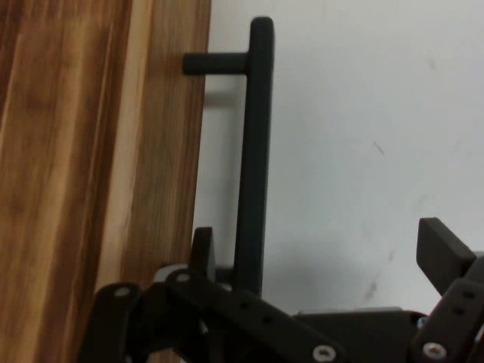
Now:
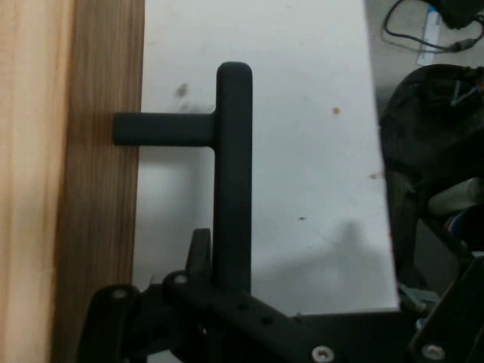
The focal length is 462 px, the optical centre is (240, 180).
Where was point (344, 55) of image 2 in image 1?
out of view
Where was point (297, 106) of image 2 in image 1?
out of view
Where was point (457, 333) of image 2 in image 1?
on the gripper
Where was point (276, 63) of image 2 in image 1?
out of view
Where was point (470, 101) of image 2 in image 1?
out of view
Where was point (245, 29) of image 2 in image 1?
out of view
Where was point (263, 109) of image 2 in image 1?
out of view
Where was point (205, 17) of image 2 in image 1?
out of view
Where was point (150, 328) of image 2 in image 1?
moved
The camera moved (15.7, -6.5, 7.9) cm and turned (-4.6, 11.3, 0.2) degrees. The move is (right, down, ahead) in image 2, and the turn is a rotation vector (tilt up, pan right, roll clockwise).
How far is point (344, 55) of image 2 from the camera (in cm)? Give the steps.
Same point in image 1: out of view, so can't triangulate
Depth by eye ≈ 26.2 cm
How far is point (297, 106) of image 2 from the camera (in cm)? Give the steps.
Same point in image 1: out of view, so can't triangulate
Depth by eye ≈ 25.6 cm
